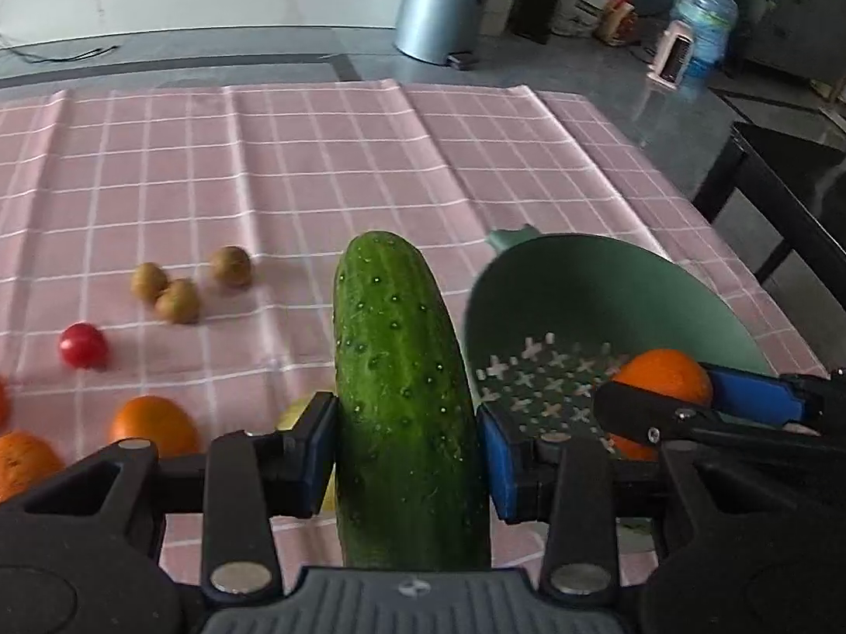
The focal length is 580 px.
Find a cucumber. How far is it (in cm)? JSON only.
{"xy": [402, 389], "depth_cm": 13.1}
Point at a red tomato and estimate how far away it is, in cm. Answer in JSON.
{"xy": [83, 346], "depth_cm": 28.6}
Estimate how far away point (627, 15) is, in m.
2.09
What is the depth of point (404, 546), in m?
0.11
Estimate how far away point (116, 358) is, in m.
0.31
